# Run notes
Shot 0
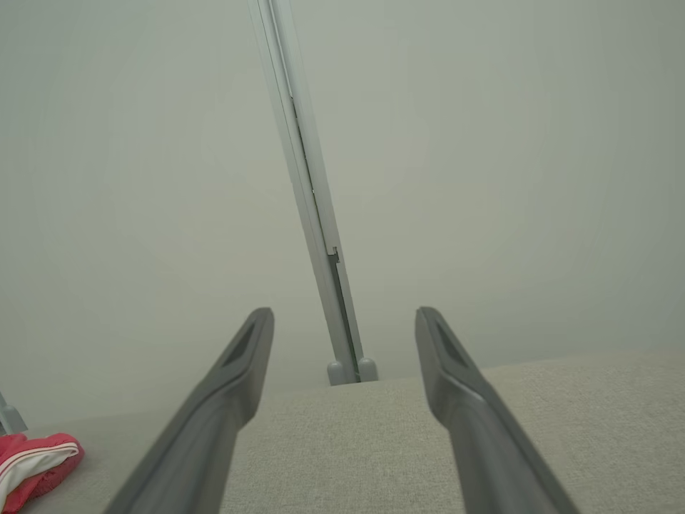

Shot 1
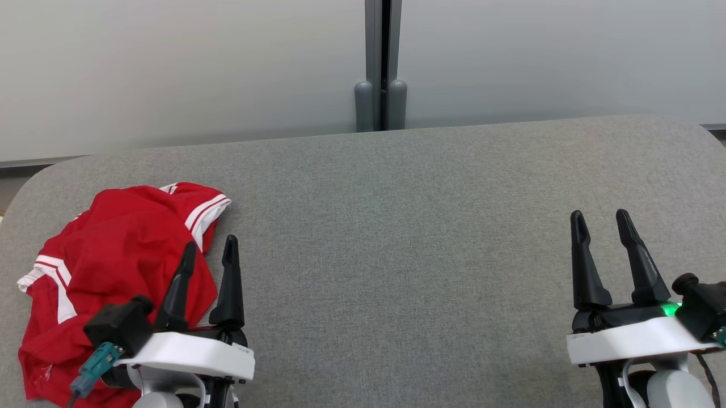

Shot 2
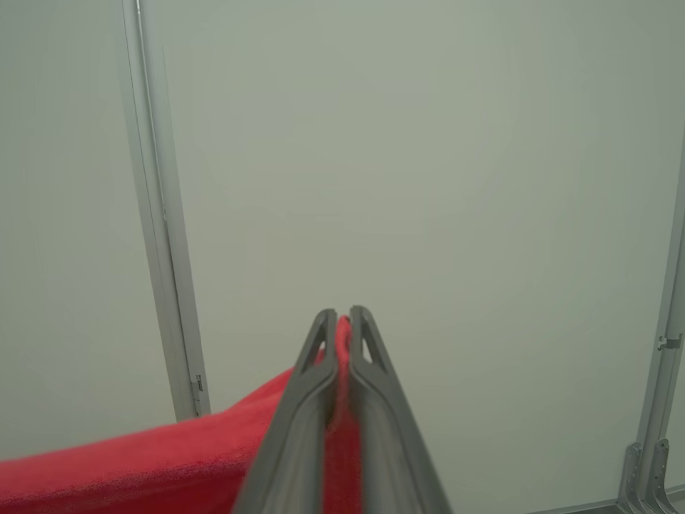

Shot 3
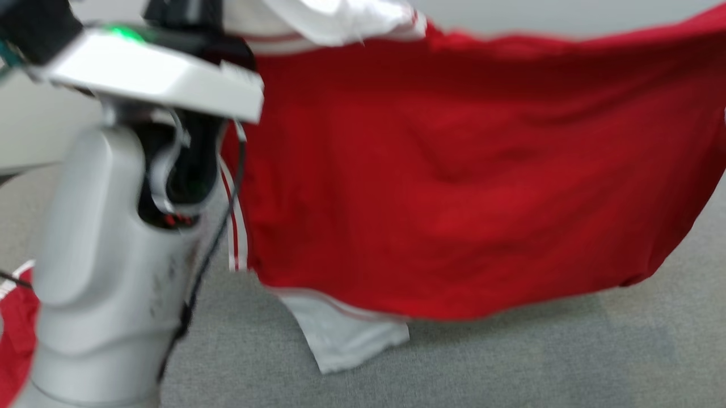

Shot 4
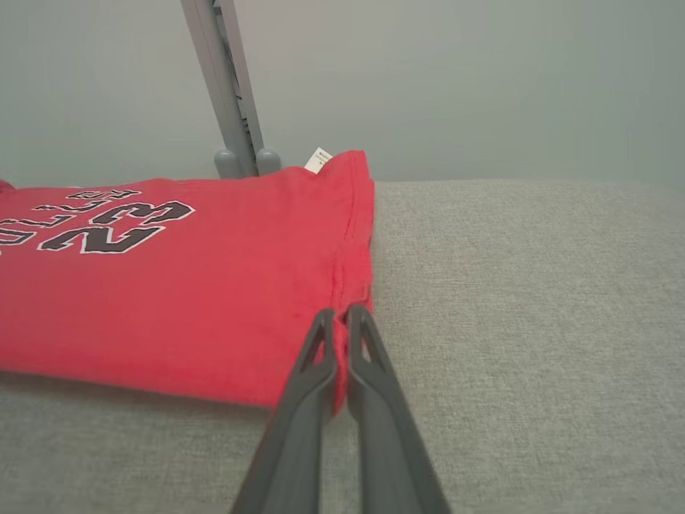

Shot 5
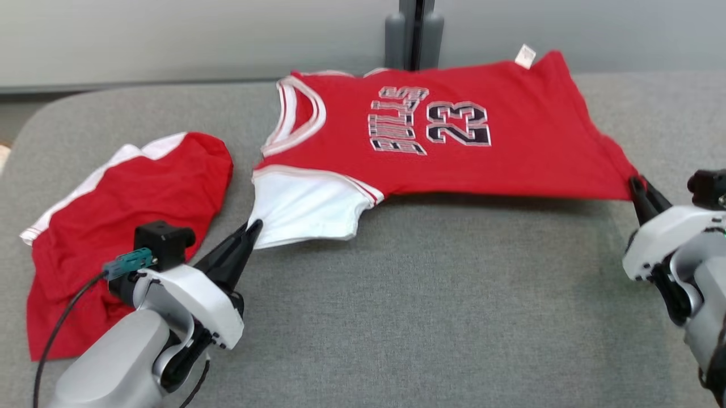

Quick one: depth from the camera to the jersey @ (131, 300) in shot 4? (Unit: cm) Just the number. 17.7
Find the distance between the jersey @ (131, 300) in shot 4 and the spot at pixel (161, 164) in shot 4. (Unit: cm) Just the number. 51.9
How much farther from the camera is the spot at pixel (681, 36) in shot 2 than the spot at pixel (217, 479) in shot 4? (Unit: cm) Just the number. 53.7
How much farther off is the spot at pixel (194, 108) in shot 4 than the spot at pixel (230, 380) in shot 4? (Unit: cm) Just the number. 41.3
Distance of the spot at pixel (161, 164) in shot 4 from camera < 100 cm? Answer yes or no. yes
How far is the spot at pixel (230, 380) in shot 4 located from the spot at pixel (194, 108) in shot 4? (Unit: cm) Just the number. 52.9
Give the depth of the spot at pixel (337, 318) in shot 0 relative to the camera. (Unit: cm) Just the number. 76.2
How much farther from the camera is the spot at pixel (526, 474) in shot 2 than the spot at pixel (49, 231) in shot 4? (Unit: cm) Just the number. 51.3
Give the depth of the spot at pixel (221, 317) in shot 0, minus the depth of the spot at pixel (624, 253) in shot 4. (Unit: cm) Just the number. 55.5
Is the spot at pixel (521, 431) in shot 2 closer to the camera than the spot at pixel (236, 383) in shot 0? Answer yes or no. no
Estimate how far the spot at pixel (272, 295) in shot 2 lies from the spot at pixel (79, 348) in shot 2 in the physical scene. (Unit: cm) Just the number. 36.5
